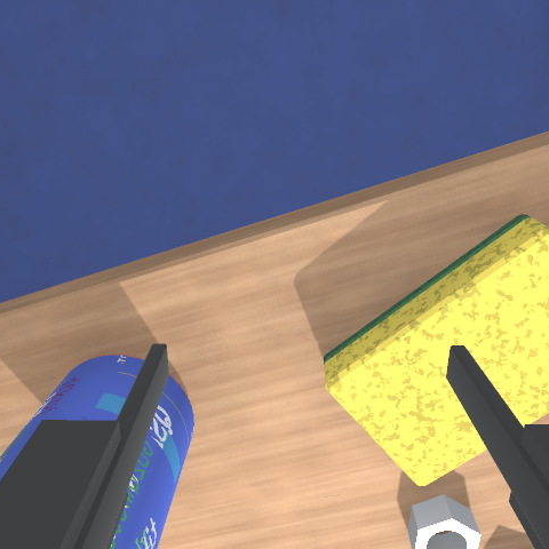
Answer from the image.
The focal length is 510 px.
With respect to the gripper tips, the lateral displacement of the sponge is 88 mm to the right.
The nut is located 192 mm from the end effector's fingertips.
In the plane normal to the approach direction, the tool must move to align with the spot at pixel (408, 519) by 68 mm to the right and 164 mm down.
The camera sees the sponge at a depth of 214 mm.
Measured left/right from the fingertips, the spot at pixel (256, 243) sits 17 mm to the left.
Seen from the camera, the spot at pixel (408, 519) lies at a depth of 287 mm.
